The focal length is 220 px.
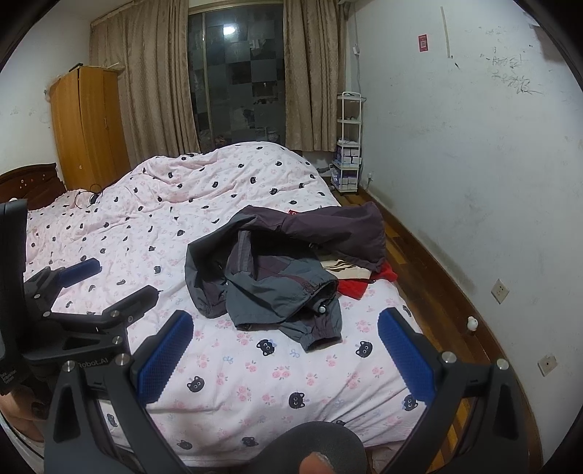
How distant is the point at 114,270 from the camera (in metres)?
0.58

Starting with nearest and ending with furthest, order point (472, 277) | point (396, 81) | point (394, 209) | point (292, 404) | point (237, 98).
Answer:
point (292, 404), point (472, 277), point (396, 81), point (394, 209), point (237, 98)

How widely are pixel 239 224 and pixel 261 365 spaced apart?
0.30 meters

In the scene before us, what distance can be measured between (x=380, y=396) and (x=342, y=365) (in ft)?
0.32

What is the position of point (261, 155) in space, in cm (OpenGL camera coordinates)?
(-11.0, 41.9, -100.0)

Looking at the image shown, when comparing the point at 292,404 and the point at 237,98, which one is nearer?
the point at 292,404

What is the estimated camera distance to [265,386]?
32.8 centimetres

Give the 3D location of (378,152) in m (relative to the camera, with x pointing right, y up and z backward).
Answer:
(0.815, 0.805, -1.719)

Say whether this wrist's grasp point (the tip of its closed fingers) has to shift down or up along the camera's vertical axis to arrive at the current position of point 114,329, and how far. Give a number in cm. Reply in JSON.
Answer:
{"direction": "down", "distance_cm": 2.0}

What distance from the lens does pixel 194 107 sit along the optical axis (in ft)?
5.98

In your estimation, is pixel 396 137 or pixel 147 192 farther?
pixel 396 137

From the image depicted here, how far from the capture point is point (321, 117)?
76.74 inches

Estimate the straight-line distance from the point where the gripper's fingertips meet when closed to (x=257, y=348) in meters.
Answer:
0.30

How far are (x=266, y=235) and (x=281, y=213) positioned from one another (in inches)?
2.52

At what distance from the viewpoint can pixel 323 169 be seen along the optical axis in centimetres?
230.2

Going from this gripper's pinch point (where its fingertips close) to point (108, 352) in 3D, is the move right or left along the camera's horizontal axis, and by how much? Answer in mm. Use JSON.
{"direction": "left", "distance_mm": 106}

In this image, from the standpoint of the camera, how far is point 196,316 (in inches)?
17.71

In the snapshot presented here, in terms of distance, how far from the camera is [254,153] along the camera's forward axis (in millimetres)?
1009

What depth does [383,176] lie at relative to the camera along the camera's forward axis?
171.4 cm

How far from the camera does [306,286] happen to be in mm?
404

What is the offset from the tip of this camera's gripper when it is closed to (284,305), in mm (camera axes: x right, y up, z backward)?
(-1, -76, -270)

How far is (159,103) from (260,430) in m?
2.50

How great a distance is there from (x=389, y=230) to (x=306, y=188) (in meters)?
1.06

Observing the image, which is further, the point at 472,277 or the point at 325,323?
the point at 472,277

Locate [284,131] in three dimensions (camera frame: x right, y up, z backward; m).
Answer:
(-0.002, 1.196, -2.161)

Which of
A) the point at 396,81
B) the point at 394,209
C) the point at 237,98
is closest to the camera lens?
the point at 396,81

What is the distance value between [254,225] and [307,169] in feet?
2.22
